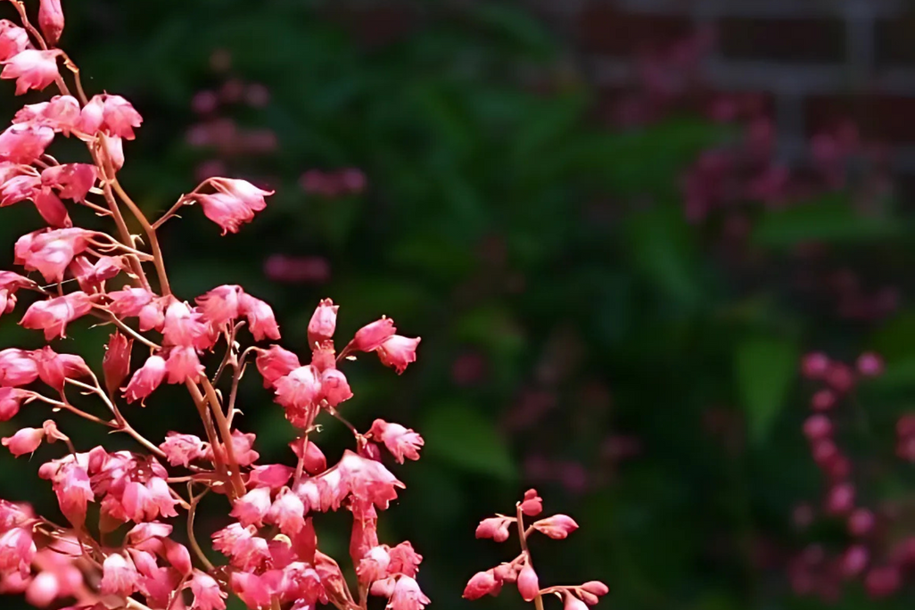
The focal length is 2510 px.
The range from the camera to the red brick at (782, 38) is 3.83 m.
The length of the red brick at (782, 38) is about 0.19 m.
